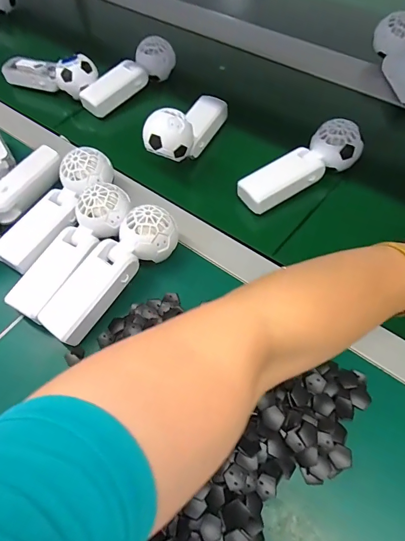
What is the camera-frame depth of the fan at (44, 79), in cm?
57.3
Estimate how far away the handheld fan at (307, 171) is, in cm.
44.6
